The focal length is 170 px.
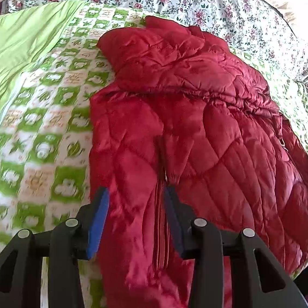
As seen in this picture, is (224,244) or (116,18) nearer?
(224,244)

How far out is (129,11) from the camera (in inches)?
13.83

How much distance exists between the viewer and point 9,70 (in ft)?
0.669

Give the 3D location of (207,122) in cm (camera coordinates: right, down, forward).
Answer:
(7.9, -4.5, 23.4)

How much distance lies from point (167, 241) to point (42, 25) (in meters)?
0.529

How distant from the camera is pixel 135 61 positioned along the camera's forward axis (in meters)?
0.219

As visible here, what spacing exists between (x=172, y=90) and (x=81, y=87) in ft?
0.474

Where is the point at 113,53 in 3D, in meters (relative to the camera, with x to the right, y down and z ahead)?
(-0.066, -0.174, 0.244)

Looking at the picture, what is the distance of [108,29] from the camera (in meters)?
0.339

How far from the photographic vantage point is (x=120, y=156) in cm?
16.9

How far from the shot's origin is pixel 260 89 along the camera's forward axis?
1.065ft

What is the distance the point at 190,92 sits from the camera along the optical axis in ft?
0.780

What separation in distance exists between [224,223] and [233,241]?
11.9cm

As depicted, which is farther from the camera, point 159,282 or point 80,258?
point 159,282

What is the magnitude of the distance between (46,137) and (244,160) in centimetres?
27.9

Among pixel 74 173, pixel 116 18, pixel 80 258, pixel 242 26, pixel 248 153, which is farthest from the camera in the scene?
pixel 242 26

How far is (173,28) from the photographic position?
345 mm
